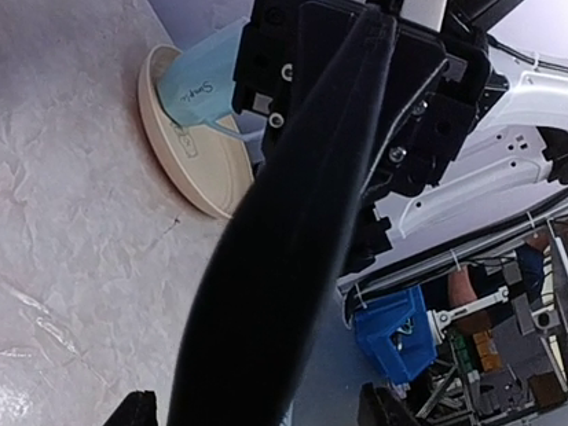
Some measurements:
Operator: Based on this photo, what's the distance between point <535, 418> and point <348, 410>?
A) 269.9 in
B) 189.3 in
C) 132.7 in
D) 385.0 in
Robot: C
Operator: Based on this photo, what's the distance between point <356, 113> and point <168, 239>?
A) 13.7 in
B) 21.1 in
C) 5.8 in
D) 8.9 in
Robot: A
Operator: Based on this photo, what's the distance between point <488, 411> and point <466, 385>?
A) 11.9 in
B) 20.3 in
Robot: A
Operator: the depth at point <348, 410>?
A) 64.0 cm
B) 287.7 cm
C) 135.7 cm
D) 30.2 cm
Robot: A
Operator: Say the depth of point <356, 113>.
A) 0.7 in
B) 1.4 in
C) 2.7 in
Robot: C
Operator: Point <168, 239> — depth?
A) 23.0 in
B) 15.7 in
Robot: B
